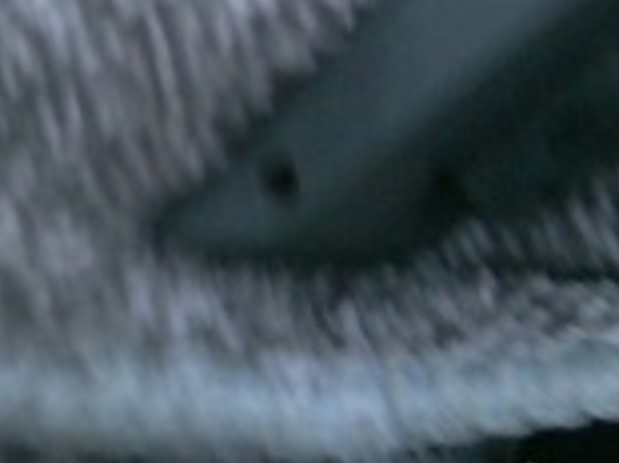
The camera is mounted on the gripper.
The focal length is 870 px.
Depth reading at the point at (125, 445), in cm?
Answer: 6.0
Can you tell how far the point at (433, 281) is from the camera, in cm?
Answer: 6.5
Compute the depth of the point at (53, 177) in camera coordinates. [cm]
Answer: 5.3
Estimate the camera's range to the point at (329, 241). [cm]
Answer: 5.5
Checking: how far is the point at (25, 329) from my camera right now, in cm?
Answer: 5.4
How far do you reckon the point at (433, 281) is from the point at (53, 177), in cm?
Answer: 2.8
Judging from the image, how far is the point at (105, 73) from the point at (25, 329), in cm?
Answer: 1.8
